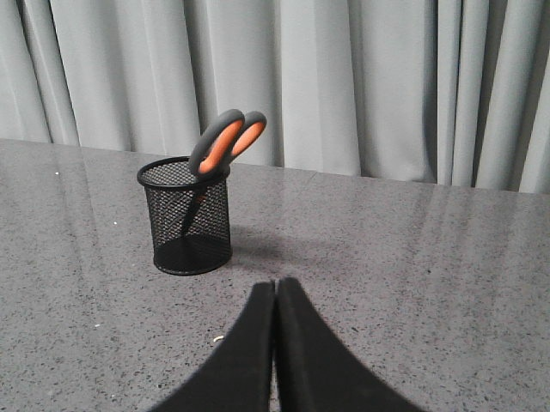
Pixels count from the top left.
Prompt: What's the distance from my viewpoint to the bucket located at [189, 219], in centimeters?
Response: About 39.3 centimeters from the camera.

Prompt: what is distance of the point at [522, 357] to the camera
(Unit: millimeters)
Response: 308 millimeters from the camera.

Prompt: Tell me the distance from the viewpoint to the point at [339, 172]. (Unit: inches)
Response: The point at [339, 172] sits about 27.2 inches away.

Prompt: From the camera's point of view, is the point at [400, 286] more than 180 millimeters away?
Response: Yes

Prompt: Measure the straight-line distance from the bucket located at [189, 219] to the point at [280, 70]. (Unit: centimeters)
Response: Roughly 38.2 centimeters in a straight line.

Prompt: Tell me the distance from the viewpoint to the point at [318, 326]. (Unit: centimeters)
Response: The point at [318, 326] sits about 8.6 centimeters away.

